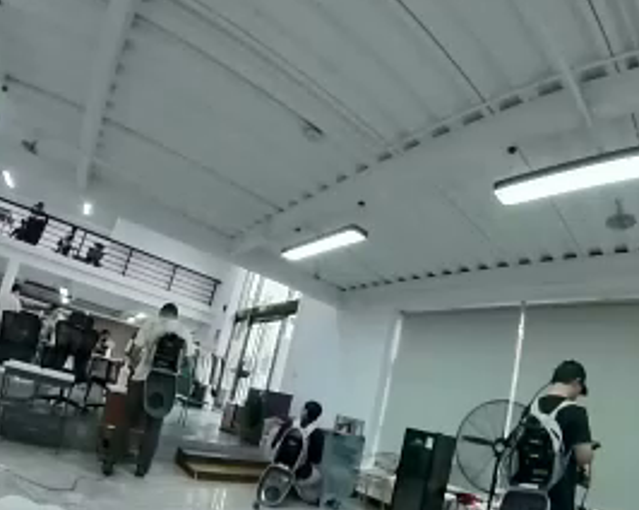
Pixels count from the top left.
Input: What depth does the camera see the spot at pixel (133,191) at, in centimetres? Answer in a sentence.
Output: Seen from the camera, the spot at pixel (133,191) lies at a depth of 397.0 cm.
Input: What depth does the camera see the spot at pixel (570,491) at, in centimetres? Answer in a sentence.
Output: Seen from the camera, the spot at pixel (570,491) lies at a depth of 139.1 cm.
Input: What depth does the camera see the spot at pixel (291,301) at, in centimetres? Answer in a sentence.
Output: Seen from the camera, the spot at pixel (291,301) lies at a depth of 633.9 cm.
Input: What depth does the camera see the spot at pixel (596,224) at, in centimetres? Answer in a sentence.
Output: Seen from the camera, the spot at pixel (596,224) lies at a depth of 246.4 cm.
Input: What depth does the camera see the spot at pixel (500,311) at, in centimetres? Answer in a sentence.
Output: Seen from the camera, the spot at pixel (500,311) lies at a depth of 362.7 cm.
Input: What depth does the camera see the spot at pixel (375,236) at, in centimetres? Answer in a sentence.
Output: Seen from the camera, the spot at pixel (375,236) lies at a depth of 372.8 cm.
